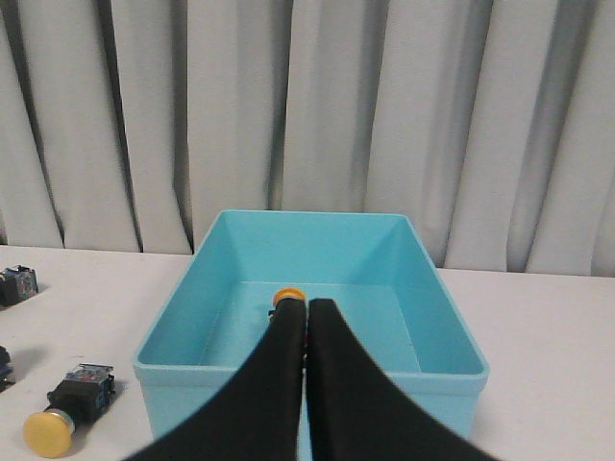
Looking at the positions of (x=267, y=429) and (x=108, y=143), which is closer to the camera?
(x=267, y=429)

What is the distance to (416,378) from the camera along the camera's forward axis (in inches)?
12.12

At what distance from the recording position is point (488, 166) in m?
0.607

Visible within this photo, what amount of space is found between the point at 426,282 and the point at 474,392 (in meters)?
0.162

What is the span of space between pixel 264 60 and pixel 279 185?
169 mm

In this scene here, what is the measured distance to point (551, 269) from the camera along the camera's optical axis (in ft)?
2.197

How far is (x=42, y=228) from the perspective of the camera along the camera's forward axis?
702 millimetres

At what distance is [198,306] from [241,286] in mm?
142

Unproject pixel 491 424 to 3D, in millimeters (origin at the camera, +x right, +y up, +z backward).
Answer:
(161, -176, -411)

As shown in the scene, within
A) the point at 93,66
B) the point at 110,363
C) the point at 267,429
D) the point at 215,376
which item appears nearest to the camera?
the point at 267,429

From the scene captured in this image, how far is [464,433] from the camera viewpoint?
1.087 ft

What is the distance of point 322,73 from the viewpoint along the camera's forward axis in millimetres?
580

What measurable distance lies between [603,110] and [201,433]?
638 millimetres

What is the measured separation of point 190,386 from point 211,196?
36.6 cm

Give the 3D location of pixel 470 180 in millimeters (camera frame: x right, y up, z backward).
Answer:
(216, 51, -620)

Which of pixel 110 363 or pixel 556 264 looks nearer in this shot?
pixel 110 363

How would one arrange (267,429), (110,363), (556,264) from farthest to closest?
(556,264)
(110,363)
(267,429)

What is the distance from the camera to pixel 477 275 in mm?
667

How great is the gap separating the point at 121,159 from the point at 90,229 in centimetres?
12.1

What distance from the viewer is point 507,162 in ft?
1.976

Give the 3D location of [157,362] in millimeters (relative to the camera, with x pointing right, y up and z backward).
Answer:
(-110, -107, -355)

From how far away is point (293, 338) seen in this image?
91 mm
